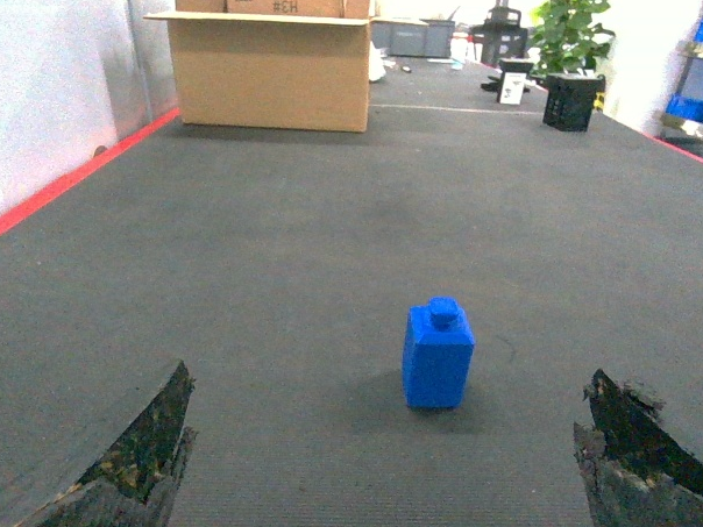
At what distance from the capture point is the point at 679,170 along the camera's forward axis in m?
1.020

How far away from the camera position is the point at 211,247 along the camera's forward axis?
625 millimetres

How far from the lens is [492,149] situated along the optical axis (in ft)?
3.588

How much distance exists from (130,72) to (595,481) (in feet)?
4.124

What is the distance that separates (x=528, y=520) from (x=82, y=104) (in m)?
1.004

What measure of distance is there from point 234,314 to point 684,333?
47.5 cm

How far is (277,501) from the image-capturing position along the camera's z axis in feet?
1.025

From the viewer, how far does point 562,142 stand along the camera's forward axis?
1.187 metres

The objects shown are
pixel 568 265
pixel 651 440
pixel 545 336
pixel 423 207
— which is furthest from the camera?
pixel 423 207

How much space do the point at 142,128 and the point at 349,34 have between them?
0.547m

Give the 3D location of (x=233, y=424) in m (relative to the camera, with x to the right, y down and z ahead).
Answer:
(-0.093, 0.127, 0.367)

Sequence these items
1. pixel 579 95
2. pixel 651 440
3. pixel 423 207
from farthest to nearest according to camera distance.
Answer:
pixel 579 95
pixel 423 207
pixel 651 440

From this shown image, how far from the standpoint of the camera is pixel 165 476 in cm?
8.4

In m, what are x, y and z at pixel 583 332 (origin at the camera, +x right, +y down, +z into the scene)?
(0.241, 0.072, 0.485)

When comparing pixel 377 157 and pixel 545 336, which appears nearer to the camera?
pixel 545 336

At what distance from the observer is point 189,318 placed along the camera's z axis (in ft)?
1.589

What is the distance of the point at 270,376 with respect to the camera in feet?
1.357

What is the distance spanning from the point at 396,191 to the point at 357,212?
0.118 metres

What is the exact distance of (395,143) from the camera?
3.599 ft

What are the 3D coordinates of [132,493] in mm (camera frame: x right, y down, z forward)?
(-35, 37, 75)

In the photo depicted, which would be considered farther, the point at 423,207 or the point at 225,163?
the point at 225,163

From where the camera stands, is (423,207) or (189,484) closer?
(189,484)

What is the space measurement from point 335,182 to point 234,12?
1.750 ft
